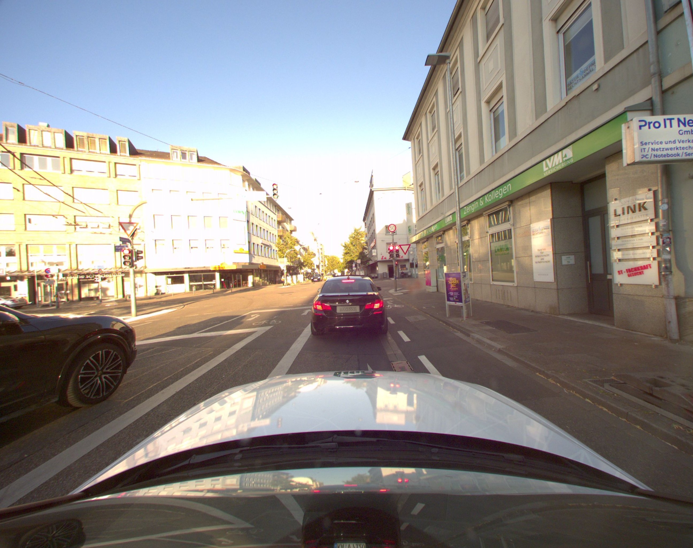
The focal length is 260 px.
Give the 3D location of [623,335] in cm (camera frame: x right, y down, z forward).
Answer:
(473, 108, 451)

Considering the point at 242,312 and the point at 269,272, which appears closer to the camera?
the point at 242,312

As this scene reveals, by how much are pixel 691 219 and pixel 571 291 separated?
112 inches

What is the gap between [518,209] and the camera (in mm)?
7630

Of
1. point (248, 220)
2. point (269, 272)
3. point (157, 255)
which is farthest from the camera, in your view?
point (269, 272)

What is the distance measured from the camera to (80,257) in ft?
95.0

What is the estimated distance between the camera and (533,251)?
7044mm

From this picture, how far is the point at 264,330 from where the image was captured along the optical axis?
23.9 feet

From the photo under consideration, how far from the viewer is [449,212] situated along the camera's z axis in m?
12.7

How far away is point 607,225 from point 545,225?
5.31 feet

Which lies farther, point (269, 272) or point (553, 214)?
point (269, 272)

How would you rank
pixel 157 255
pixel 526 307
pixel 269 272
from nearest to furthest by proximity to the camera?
pixel 526 307 < pixel 157 255 < pixel 269 272

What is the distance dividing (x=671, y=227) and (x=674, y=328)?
61.5 inches

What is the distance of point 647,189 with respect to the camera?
435 cm

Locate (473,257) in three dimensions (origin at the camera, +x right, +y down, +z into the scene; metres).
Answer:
(4.98, -0.62, 10.60)

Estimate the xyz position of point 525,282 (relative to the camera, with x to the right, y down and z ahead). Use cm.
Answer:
(505, 29, 752)

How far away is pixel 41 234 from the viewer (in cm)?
2751

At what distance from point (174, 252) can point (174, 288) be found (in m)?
4.37

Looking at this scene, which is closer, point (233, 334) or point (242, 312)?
point (233, 334)

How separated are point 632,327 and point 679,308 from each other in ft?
2.78

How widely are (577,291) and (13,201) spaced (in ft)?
150

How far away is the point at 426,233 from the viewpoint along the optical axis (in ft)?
50.1

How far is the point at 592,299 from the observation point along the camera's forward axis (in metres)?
6.24
